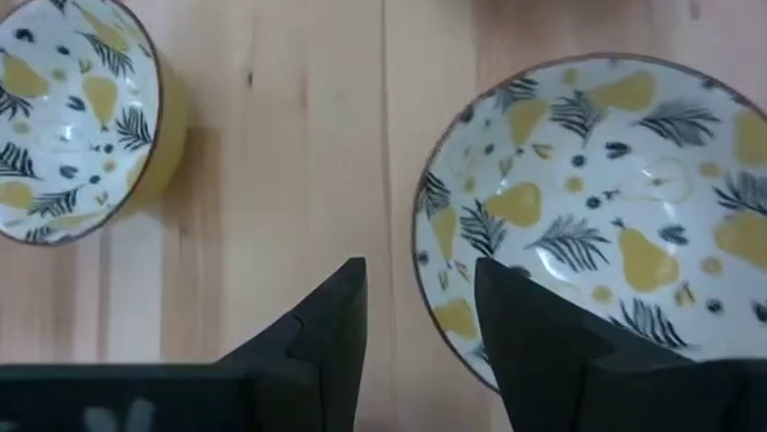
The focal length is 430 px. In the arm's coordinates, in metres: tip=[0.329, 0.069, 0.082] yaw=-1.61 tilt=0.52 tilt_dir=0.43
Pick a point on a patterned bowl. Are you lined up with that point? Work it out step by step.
Patterned bowl: pixel (73, 102)
Where the gripper would land: (446, 259)
Error right in the picture ≈ -0.211 m
Error up in the picture ≈ 0.085 m
Picture right, in the arm's axes = (cos(yaw), sin(yaw)) = (cos(-1.61), sin(-1.61)) = (-0.039, -0.999)
Picture up, in the arm's axes = (-sin(yaw), cos(yaw)) = (0.999, -0.039)
Move = error right * picture right + error up * picture up = -0.211 * (-0.039, -0.999) + 0.085 * (0.999, -0.039) = (0.093, 0.207) m
Goal = tip + move = (0.329, 0.069) + (0.093, 0.207) = (0.422, 0.276) m
Distance to move = sqrt(0.093^2 + 0.207^2) = 0.227 m
Lined up (within 0.02 m)? 0.227 >= 0.02, so no
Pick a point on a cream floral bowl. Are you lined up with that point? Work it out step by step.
Cream floral bowl: pixel (609, 178)
Where the gripper would land: (446, 259)
Error right in the picture ≈ 0.066 m
Error up in the picture ≈ 0.034 m
Picture right, in the arm's axes = (cos(yaw), sin(yaw)) = (cos(-1.61), sin(-1.61)) = (-0.039, -0.999)
Picture up, in the arm's axes = (-sin(yaw), cos(yaw)) = (0.999, -0.039)
Move = error right * picture right + error up * picture up = 0.066 * (-0.039, -0.999) + 0.034 * (0.999, -0.039) = (0.031, -0.067) m
Goal = tip + move = (0.329, 0.069) + (0.031, -0.067) = (0.360, 0.002) m
Distance to move = sqrt(0.031^2 + (-0.067)^2) = 0.074 m
Lined up (within 0.02 m)? 0.074 >= 0.02, so no
